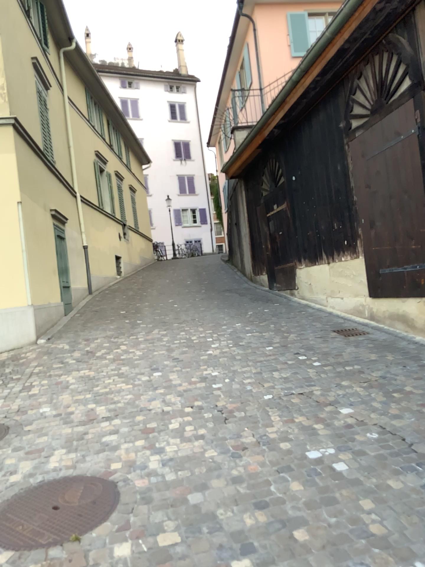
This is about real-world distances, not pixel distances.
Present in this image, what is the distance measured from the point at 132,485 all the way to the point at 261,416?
129 centimetres

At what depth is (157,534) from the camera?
95.0 inches

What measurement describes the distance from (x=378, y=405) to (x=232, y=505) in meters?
1.75

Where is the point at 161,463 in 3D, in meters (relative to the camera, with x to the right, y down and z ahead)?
(-0.35, 1.23, 3.18)

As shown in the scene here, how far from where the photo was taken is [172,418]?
3963mm

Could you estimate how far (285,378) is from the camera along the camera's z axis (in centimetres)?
478

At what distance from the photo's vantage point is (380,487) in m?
2.68

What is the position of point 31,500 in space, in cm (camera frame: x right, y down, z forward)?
(-110, 132, 284)

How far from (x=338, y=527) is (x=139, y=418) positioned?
6.87 ft

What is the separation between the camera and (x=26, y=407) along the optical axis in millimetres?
4621

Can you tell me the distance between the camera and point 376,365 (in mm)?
4918

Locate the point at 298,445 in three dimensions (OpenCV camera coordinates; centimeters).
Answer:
(59, 113, 327)

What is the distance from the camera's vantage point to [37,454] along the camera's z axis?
350cm

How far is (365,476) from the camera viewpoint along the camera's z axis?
111 inches

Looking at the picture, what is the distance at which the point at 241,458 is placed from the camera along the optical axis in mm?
3148
